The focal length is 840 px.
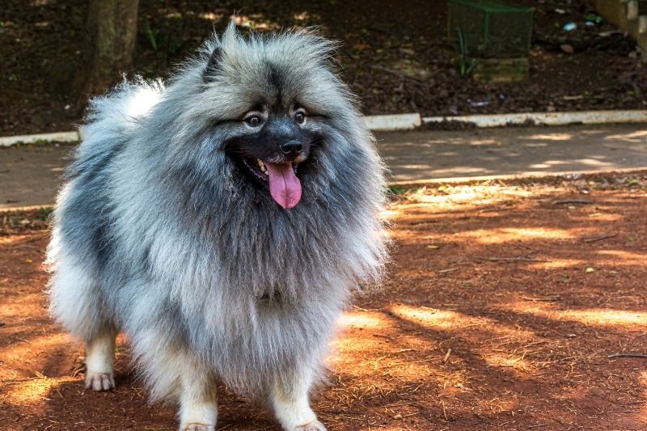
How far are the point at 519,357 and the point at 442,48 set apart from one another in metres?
9.47

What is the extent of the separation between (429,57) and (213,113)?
33.0ft

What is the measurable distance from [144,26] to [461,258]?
8863mm

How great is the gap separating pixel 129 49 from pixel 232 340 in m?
7.90

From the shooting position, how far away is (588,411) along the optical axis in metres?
3.79

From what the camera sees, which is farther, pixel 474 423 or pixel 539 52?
pixel 539 52

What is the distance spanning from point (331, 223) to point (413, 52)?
10015 mm

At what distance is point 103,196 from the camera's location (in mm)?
3979

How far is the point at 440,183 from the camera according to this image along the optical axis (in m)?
8.05

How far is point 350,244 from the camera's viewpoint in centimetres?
363

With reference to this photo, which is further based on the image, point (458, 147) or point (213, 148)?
point (458, 147)

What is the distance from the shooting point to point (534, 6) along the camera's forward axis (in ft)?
48.3

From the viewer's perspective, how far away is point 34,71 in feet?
39.9

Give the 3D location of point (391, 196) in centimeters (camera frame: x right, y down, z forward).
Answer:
(62, -18, 768)

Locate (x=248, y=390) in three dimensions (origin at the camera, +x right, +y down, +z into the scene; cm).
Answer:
(-33, 77, 371)

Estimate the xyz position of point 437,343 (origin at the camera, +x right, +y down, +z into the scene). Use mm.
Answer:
(637, 711, 4691)

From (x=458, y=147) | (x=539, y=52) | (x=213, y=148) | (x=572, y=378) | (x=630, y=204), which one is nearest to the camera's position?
(x=213, y=148)

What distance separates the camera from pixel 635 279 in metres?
5.44

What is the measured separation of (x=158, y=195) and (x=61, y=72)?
29.8 ft

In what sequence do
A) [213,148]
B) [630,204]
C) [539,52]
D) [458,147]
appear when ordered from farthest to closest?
[539,52]
[458,147]
[630,204]
[213,148]

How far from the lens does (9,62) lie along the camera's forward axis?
12375 millimetres

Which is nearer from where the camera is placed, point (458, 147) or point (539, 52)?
point (458, 147)

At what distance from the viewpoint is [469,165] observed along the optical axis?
350 inches
